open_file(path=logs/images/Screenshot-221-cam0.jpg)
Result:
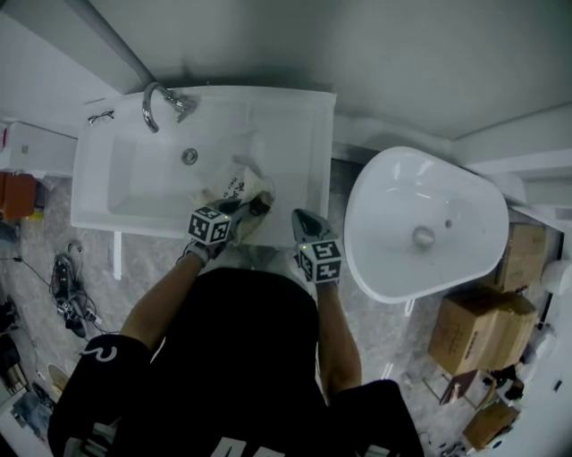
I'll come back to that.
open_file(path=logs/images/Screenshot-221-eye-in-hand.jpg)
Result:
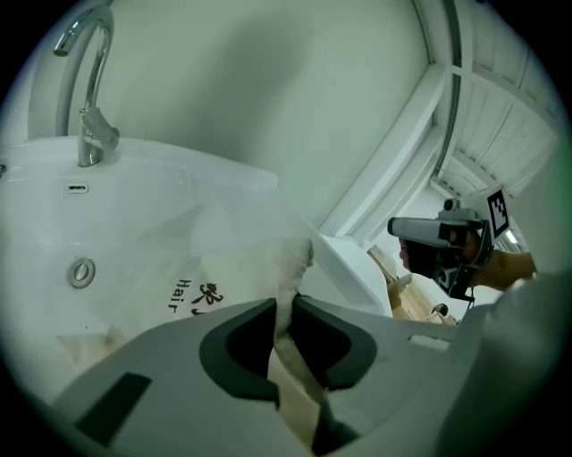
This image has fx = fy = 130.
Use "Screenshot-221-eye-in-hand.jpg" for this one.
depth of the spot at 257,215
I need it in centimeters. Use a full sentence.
Looking through the camera, the spot at 257,215 is about 34.7 cm away.

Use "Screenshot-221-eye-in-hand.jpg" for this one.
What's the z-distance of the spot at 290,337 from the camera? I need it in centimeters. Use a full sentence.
The spot at 290,337 is at a depth of 9.3 cm.

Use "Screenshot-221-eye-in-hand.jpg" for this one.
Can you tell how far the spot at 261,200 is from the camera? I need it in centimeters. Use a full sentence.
The spot at 261,200 lies at roughly 39.7 cm from the camera.

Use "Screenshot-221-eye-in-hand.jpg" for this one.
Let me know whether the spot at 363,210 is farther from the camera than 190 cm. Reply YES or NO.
NO.

